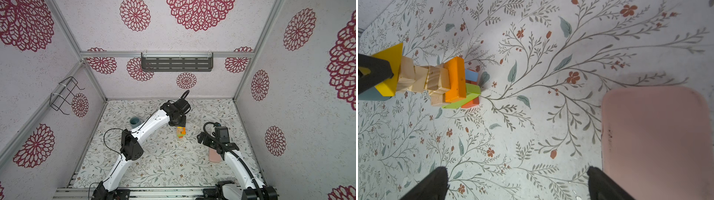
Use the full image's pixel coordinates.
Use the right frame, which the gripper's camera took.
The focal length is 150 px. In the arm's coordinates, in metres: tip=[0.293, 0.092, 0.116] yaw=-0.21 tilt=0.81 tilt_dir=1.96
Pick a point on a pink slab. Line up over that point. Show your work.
Pink slab: pixel (657, 146)
Going straight down, the gripper lands at: (559, 148)
Error right in the picture ≈ 0.087 m
Error up in the picture ≈ 0.012 m
Picture right, in the arm's axes = (cos(yaw), sin(yaw)) = (cos(-0.21), sin(-0.21)) = (0.978, -0.208)
Picture up, in the arm's axes = (-sin(yaw), cos(yaw)) = (0.208, 0.978)
Move = error right · picture right + error up · picture up = 0.087 · (0.978, -0.208) + 0.012 · (0.208, 0.978) = (0.088, -0.006) m
Target = tip + move = (0.293, 0.092) + (0.088, -0.006) = (0.381, 0.086) m
Distance to move = √(0.088² + (-0.006)²) = 0.088 m
Already lined up (within 0.02 m)? 0.088 ≥ 0.02, so no
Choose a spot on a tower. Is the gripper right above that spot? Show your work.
Tower: pixel (436, 80)
Going straight down, the gripper lands at: (559, 148)
Error right in the picture ≈ -0.138 m
Error up in the picture ≈ 0.081 m
Picture right, in the arm's axes = (cos(yaw), sin(yaw)) = (cos(-0.21), sin(-0.21)) = (0.978, -0.208)
Picture up, in the arm's axes = (-sin(yaw), cos(yaw)) = (0.208, 0.978)
Move = error right · picture right + error up · picture up = -0.138 · (0.978, -0.208) + 0.081 · (0.208, 0.978) = (-0.118, 0.108) m
Target = tip + move = (0.293, 0.092) + (-0.118, 0.108) = (0.175, 0.200) m
Distance to move = √((-0.118)² + 0.108²) = 0.160 m
Lined up (within 0.02 m)? 0.160 ≥ 0.02, so no
